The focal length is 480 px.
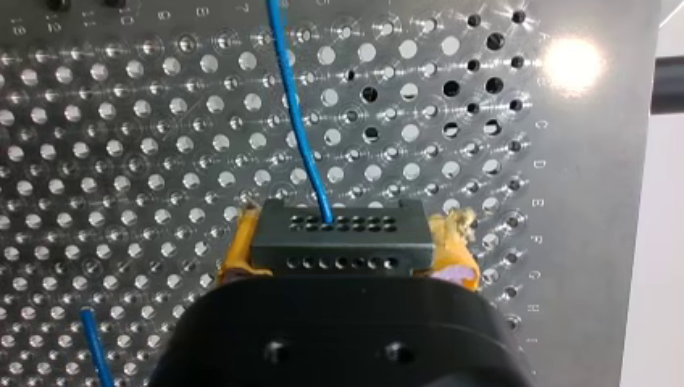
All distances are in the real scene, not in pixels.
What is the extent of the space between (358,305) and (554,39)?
0.655 ft

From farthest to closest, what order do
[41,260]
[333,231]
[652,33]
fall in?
[41,260]
[652,33]
[333,231]

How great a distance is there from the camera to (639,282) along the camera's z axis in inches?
11.55

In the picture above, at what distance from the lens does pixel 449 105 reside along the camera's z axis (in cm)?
24.1

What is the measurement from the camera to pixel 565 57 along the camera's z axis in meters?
0.229

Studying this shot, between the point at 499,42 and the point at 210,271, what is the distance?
19.8 centimetres

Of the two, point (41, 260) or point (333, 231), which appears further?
point (41, 260)

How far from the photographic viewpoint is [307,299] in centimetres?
8.1

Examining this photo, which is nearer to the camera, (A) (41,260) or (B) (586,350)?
(B) (586,350)

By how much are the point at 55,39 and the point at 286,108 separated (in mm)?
126

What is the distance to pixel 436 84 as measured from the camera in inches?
9.40

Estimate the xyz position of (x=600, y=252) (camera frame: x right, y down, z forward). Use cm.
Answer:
(13.7, 2.8, 25.5)

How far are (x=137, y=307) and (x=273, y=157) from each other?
129 millimetres

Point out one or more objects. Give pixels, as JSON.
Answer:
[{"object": "blue cable", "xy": [299, 121]}]

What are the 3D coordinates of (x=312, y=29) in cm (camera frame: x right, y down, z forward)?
(-1.4, -8.3, 23.7)

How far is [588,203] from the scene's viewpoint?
24.8 cm

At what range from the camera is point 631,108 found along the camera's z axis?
23.3 centimetres

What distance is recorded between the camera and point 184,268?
284 mm
